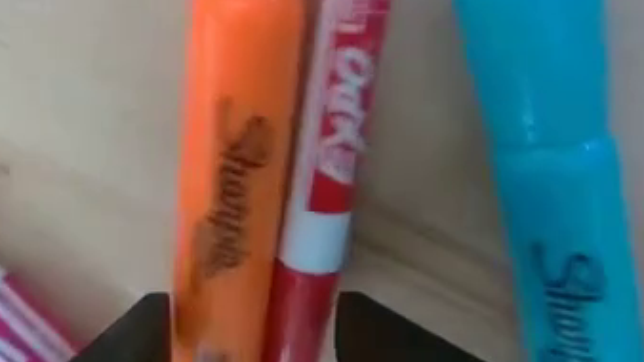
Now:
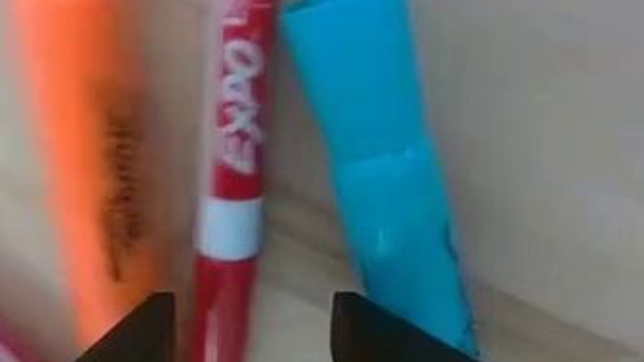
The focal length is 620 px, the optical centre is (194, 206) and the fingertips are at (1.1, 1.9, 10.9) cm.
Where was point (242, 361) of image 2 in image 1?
out of view
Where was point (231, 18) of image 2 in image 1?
[348, 24]
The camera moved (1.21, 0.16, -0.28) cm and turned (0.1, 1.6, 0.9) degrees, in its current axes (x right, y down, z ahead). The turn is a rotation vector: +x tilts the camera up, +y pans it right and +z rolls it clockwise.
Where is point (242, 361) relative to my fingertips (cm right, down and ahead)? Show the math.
Match in image 1: out of view, so can't triangulate
Depth ≈ 11.5 cm
Right of the camera = (x − centre x) × depth / focal length = (242 − 194) × 11.5 / 620 = 0.9 cm
Down from the camera = (y − centre y) × depth / focal length = (361 − 206) × 11.5 / 620 = 2.9 cm
Offset = (right, down, depth) − fingertips = (0.9, 2.9, 11.5) − (1.1, 1.9, 10.9) = (-0.2, 1.0, 0.6) cm
Would the fingertips close on that exact spot? maybe
